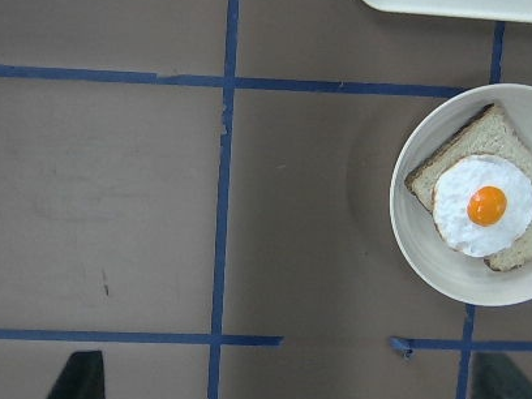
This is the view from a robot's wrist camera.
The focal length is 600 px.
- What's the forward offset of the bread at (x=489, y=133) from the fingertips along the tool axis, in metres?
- about 0.379 metres
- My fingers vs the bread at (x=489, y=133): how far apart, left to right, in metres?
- right: 0.211 metres
